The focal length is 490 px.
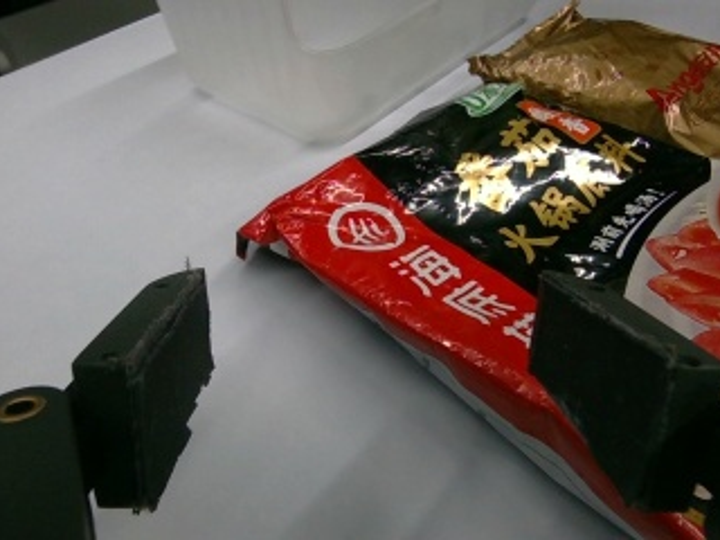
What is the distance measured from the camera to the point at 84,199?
0.752ft

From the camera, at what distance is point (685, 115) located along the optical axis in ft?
0.69

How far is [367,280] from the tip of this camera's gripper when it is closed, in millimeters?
35

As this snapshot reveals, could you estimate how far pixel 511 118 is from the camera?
0.656 feet

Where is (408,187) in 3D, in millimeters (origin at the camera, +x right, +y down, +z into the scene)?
(17, -30, 179)

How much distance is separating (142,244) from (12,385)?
0.07m

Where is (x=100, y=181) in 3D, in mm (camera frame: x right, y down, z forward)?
(-132, -45, 239)

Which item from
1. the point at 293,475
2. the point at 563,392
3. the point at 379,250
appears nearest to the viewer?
the point at 563,392

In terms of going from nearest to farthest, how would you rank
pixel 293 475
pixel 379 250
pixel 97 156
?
pixel 293 475
pixel 379 250
pixel 97 156

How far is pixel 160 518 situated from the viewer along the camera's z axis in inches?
5.13

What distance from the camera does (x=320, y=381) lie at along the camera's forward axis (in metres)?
0.16

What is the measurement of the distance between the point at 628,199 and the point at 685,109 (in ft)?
0.21

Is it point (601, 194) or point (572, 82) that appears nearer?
point (601, 194)

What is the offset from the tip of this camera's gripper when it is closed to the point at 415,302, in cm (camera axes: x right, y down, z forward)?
(1.4, 0.2, 2.9)

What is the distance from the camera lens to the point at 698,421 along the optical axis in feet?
0.22

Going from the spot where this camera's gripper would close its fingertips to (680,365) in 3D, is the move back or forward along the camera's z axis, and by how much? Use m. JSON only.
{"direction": "back", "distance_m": 0.049}

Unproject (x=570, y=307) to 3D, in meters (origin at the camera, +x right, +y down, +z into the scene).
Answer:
(0.036, 0.006, 0.086)

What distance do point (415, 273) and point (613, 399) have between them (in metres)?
0.08

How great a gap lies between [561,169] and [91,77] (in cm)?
30.6

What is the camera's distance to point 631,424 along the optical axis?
0.238ft

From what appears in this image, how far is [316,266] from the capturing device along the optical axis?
0.15 metres

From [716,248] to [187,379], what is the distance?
0.16 metres

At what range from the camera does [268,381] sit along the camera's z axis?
0.16 metres

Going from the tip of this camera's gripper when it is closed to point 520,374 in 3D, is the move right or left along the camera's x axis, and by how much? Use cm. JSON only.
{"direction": "right", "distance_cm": 3.7}

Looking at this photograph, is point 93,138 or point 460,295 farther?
point 93,138

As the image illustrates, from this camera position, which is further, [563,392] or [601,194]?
[601,194]

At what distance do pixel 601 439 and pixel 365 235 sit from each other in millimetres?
103
